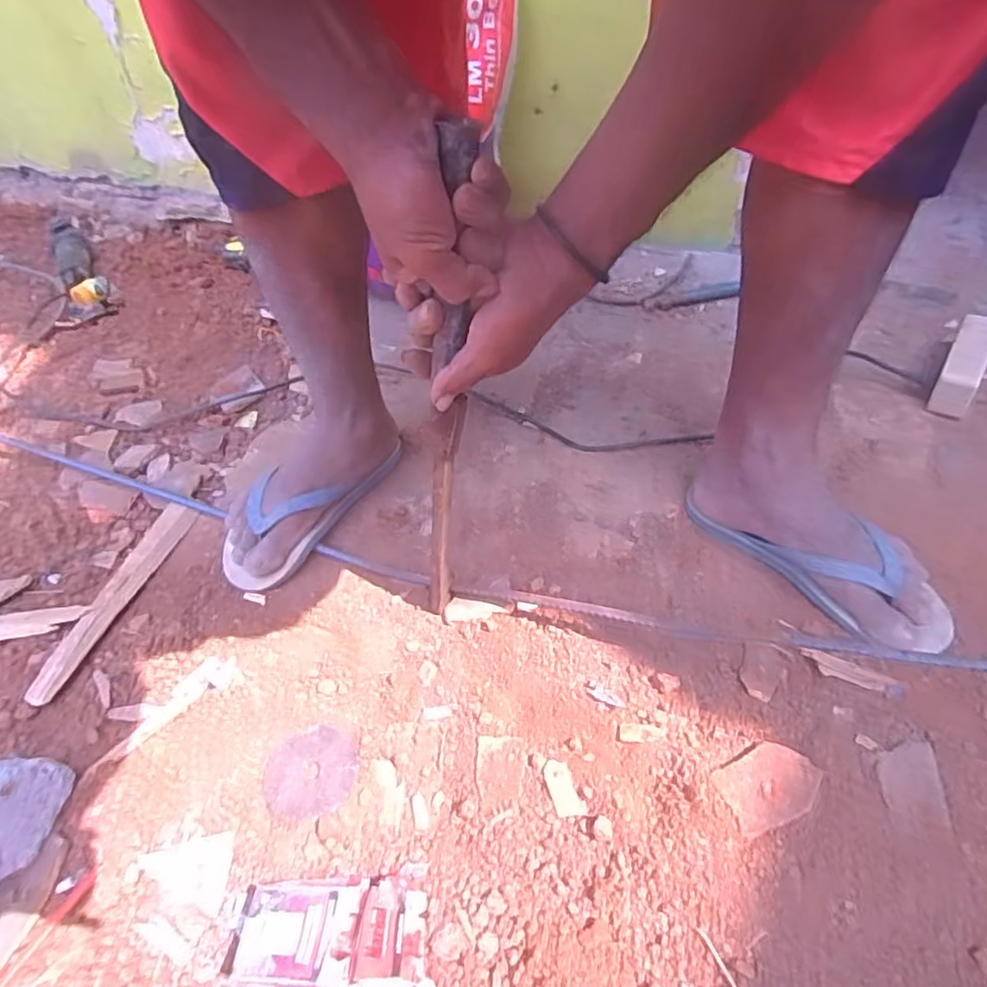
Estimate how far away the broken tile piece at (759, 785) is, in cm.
47.2
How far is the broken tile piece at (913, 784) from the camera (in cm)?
47.4
